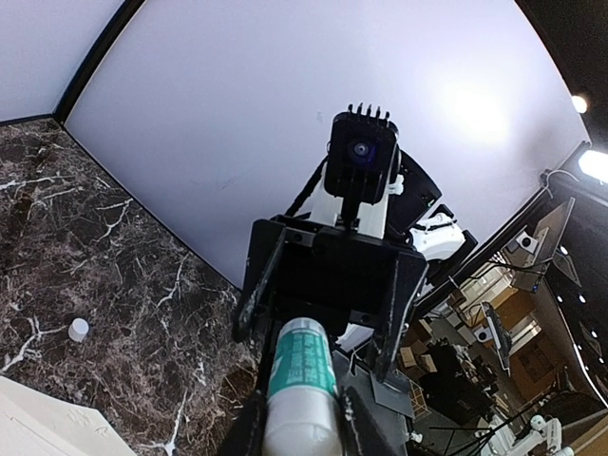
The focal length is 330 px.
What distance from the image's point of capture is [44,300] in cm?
33.8

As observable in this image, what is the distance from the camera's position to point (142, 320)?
1.504 ft

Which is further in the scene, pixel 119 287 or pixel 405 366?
pixel 405 366

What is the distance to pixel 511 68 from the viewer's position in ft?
1.864

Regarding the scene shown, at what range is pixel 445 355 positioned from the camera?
3.242 meters

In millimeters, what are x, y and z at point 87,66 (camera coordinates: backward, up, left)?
(-596, 384, 492)

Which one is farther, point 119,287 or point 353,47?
point 353,47

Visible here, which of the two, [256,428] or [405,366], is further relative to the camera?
[405,366]

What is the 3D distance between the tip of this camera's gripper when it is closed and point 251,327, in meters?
0.069

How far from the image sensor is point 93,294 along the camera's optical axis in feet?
1.360

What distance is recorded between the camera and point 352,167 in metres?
0.178

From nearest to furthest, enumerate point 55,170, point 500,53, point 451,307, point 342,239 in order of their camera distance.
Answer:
point 342,239
point 55,170
point 500,53
point 451,307

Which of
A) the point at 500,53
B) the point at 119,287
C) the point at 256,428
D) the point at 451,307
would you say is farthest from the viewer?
the point at 451,307

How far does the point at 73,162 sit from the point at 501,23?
0.982 metres

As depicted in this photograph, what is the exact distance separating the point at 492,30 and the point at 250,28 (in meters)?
0.536

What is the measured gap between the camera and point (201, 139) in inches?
26.50

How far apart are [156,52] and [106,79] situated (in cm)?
14.5

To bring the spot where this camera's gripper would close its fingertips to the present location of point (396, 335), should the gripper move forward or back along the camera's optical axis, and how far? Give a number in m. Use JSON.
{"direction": "forward", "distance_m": 0.047}

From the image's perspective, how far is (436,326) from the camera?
149.55 inches

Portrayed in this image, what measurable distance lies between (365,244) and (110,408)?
0.362 meters

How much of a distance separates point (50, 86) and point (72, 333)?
568 millimetres

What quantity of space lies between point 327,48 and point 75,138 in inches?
25.53

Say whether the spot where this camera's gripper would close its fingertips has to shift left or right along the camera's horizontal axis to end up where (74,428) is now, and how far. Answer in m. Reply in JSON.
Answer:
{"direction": "left", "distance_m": 0.249}

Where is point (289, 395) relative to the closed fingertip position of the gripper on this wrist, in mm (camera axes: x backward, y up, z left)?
(10, 8, 4)

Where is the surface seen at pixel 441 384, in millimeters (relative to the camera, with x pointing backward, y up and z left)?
(-3042, -1685, -1583)

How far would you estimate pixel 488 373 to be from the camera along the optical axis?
127.79 inches

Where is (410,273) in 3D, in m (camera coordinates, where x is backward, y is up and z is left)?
(-0.174, -0.024, -0.064)
